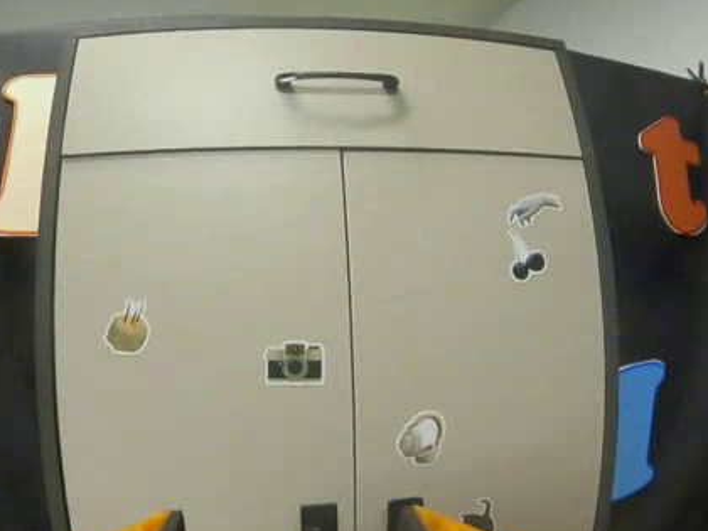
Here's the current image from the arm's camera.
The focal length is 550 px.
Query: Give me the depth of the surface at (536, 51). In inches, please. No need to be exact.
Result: Approximately 21 in.
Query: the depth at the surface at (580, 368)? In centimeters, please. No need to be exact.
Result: Approximately 46 cm.
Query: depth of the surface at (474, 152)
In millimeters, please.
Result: Approximately 488 mm.
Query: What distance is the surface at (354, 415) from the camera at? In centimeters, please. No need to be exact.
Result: Approximately 42 cm.
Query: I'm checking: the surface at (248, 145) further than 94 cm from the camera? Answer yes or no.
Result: No.
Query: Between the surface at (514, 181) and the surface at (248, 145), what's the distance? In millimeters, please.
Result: Approximately 246 mm.
